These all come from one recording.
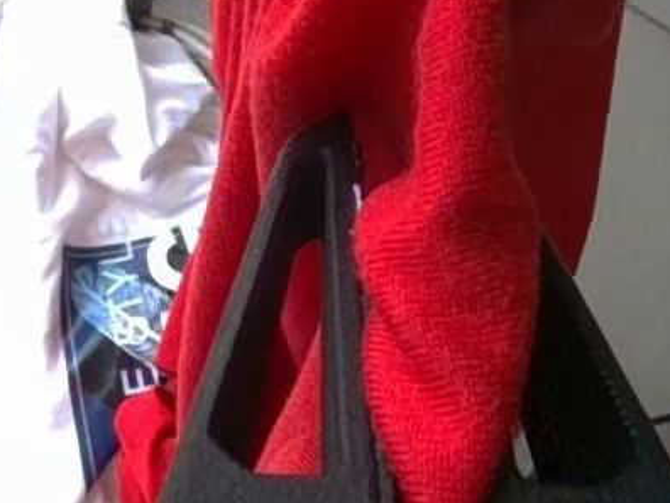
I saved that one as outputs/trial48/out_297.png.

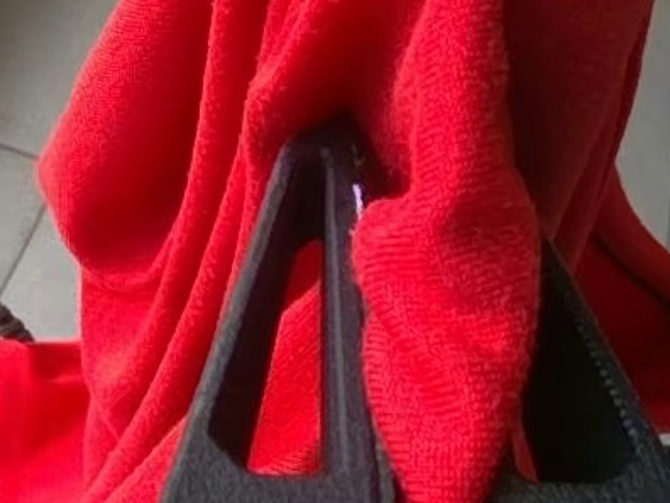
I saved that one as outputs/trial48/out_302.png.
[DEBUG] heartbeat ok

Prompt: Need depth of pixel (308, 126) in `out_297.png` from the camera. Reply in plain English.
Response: Its depth is about 11.4 centimeters.

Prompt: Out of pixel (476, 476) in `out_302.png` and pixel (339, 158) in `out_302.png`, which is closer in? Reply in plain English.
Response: The nearer one is pixel (476, 476) in `out_302.png`.

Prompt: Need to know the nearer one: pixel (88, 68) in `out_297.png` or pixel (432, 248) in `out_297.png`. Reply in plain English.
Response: Pretty sure it's pixel (432, 248) in `out_297.png`.

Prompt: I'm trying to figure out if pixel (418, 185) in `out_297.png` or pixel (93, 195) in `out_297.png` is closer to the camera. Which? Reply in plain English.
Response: Closer: pixel (418, 185) in `out_297.png`

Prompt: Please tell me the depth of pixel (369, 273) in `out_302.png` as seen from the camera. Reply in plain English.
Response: Approximately 10.3 centimeters.

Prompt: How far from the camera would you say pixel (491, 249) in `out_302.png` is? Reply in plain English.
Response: Approximately 9.9 centimeters.

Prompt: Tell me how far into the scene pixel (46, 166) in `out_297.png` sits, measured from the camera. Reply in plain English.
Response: Maybe 54.3 centimeters.

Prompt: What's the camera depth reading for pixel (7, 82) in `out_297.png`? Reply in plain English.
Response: Pixel (7, 82) in `out_297.png` sits about 54.4 centimeters away.

